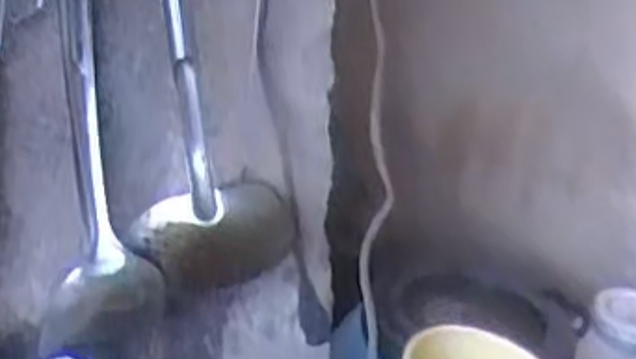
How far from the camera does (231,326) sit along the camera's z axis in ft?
3.291

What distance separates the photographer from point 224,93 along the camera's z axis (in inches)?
35.79

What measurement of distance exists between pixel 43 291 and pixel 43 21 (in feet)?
0.713

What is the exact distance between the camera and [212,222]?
0.855m

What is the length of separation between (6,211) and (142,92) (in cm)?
13.7

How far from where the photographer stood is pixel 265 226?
91.8 centimetres

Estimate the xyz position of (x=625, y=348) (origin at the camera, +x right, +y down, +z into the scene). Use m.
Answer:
(0.446, 0.245, 1.607)

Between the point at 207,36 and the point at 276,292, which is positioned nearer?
the point at 207,36

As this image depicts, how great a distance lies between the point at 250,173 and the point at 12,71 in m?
0.230

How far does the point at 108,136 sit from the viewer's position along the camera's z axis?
866 millimetres

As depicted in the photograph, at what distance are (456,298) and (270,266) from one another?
0.653 metres

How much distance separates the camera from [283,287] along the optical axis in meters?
1.006

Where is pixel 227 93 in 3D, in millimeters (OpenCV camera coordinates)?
(-74, -71, 911)

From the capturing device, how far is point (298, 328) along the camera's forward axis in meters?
1.036

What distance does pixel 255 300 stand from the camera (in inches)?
39.48

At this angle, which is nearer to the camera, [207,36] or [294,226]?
[207,36]

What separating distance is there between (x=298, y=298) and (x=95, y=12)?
334mm

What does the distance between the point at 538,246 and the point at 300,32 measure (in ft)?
3.688

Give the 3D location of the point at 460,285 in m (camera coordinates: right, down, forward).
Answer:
(0.199, 0.148, 1.552)

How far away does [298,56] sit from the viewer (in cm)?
96.1
